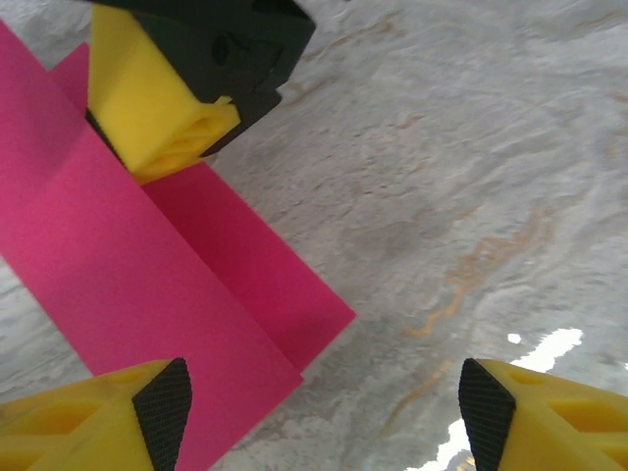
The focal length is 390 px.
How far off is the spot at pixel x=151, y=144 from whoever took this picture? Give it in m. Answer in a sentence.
I'd say 0.106 meters.
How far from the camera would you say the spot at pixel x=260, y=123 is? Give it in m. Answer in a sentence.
The spot at pixel x=260, y=123 sits about 0.175 meters away.
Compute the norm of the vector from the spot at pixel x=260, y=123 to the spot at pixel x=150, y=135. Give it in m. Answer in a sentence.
The distance is about 0.077 meters.
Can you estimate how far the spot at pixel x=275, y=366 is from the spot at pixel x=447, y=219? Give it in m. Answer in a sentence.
It's about 0.093 meters.
